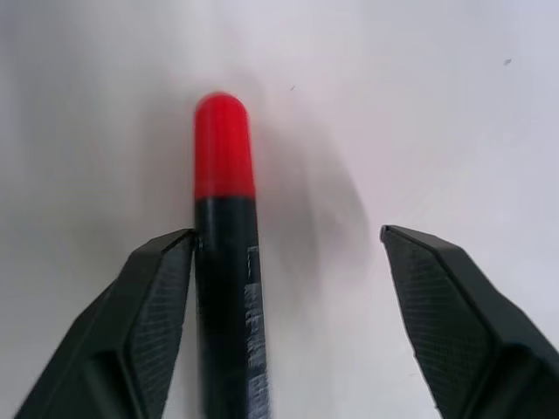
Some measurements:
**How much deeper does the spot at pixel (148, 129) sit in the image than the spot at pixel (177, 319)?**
1.0 in

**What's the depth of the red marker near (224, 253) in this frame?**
3.6 in

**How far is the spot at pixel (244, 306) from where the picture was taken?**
3.5 in

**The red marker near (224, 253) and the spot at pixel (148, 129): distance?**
1.9 in

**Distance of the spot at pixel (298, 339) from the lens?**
4.1 in

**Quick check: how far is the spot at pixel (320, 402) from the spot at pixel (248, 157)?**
3.0 in

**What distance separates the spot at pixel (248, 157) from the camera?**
4.1 in

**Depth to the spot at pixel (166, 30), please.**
4.5 in

